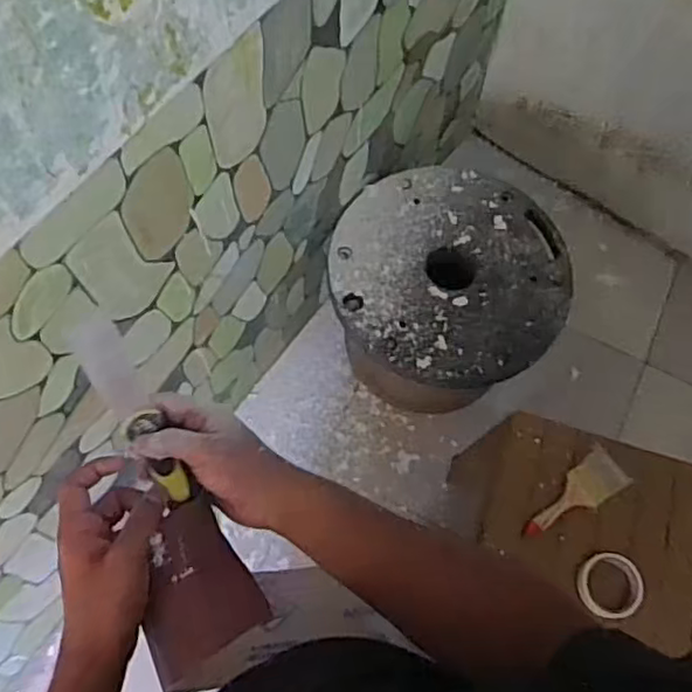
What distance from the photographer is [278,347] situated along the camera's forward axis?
1613 mm

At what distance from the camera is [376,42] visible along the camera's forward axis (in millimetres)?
1168

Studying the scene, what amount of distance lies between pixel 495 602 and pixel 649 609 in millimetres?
803

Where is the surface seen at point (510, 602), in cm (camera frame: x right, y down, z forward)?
(11.0, 17.2, 47.9)

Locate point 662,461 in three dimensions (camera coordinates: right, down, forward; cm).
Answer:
(51.8, 18.8, 117.0)

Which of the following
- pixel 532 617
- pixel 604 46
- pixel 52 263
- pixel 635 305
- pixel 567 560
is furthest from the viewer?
pixel 635 305

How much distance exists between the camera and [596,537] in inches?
45.65

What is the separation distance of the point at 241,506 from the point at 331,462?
110.7cm

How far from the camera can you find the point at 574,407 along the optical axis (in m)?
1.77

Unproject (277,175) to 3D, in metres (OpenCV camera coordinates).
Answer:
(-0.109, -0.270, 1.136)

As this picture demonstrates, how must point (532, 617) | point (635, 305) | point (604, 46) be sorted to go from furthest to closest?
point (635, 305) → point (604, 46) → point (532, 617)

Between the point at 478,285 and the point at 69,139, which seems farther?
the point at 478,285

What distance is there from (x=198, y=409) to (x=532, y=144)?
156.9cm

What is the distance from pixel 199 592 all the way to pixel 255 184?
72.7 cm

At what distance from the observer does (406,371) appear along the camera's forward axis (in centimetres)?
135.6

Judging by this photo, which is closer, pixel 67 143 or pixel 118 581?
pixel 118 581

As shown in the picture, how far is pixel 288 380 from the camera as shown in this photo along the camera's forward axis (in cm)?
167.3

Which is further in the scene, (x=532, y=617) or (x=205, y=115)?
(x=205, y=115)

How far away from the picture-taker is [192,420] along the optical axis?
55.7 cm

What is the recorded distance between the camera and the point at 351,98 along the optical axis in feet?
3.95

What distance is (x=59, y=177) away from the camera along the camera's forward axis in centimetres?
71.5

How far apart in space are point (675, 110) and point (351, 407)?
0.99m

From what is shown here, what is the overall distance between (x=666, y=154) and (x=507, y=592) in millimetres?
1573
